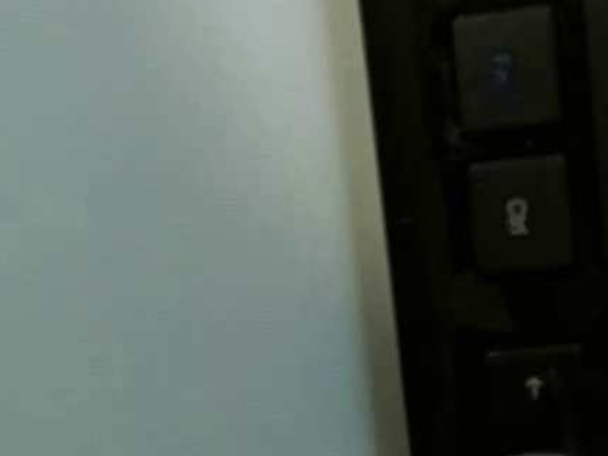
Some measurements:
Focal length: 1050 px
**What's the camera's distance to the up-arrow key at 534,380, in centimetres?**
The camera is 17.3 cm from the up-arrow key at 534,380.

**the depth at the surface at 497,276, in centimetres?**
The depth is 17.3 cm.

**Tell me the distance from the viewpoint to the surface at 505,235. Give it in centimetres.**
Depth: 17.2 cm.

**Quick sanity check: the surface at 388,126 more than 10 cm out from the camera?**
Yes

